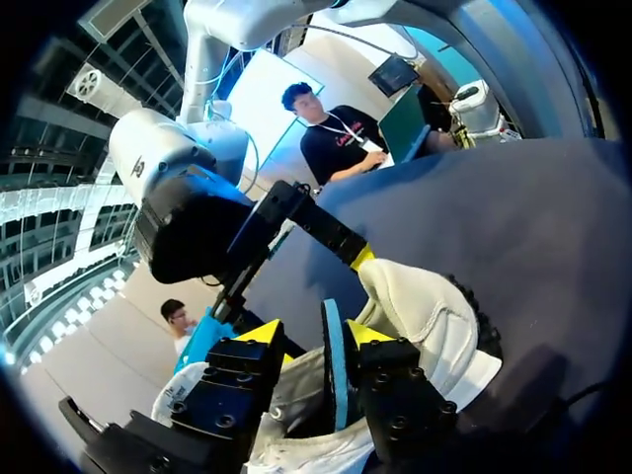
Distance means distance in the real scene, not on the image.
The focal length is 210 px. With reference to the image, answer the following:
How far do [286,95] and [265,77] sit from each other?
1.739 feet

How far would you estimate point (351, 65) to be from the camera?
185.9 centimetres

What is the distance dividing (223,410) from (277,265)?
0.749 meters

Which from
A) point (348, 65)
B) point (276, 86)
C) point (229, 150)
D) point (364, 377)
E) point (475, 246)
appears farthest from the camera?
point (348, 65)

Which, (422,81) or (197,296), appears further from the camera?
(197,296)

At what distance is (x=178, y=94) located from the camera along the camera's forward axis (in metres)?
3.687

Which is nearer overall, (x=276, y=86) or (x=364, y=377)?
(x=364, y=377)

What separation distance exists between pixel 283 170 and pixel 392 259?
6.415 feet

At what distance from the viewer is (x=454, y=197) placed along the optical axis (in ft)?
0.764

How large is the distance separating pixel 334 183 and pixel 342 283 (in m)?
0.608

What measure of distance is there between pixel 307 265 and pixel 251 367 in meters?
0.462

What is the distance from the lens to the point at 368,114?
6.684ft

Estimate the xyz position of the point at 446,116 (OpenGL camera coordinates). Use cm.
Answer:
(146.5, 139.0, -165.6)

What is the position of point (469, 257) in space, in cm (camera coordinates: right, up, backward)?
(15.7, -1.6, -16.9)

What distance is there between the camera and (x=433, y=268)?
0.206 m

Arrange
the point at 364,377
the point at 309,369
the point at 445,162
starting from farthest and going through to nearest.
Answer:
1. the point at 445,162
2. the point at 309,369
3. the point at 364,377

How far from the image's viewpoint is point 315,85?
1287mm

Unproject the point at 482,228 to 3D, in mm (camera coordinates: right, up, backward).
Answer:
(180, 14, -171)

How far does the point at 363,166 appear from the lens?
1013 mm

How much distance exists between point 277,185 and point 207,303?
2.758 meters

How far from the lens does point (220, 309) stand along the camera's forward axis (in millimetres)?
160

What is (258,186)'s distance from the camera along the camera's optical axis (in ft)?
7.103

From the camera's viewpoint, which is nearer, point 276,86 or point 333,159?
point 333,159
